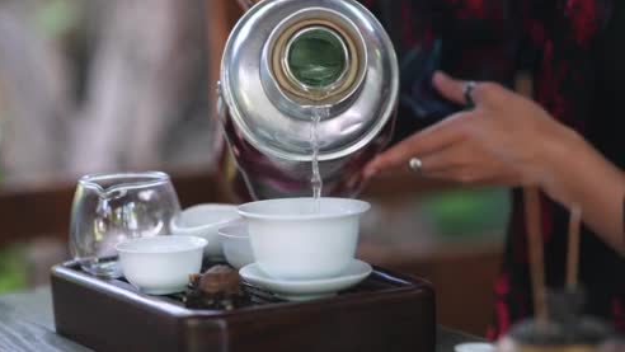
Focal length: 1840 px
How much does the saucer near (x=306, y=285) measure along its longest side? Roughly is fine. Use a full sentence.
The length of the saucer near (x=306, y=285) is about 0.1 m.
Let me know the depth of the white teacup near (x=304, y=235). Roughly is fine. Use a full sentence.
The range from the camera to the white teacup near (x=304, y=235) is 1.4 m.
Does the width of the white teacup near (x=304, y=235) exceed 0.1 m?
No.
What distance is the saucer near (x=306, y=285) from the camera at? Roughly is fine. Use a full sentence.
The saucer near (x=306, y=285) sits 1.4 m from the camera.
